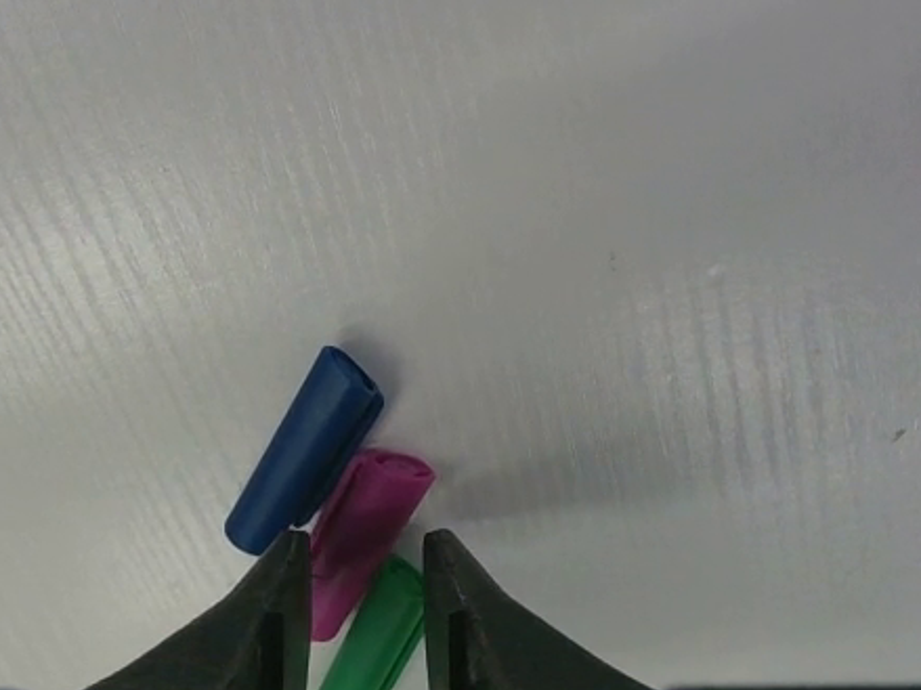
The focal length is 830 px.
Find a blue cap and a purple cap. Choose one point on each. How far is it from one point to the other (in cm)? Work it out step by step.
Blue cap: pixel (338, 405), depth: about 14.0 cm
Purple cap: pixel (384, 485), depth: about 14.5 cm
Offset across the image: about 1.6 cm
Depth offset = 14.5 - 14.0 = 0.5 cm
Total distance = sqrt(offset across the image^2 + depth offset^2) = sqrt(1.6^2 + 0.5^2) = 1.7 cm
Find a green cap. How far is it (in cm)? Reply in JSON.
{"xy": [384, 636], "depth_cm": 16.2}
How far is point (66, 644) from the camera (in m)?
0.176
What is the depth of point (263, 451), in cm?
15.3
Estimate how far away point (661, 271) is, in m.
0.134
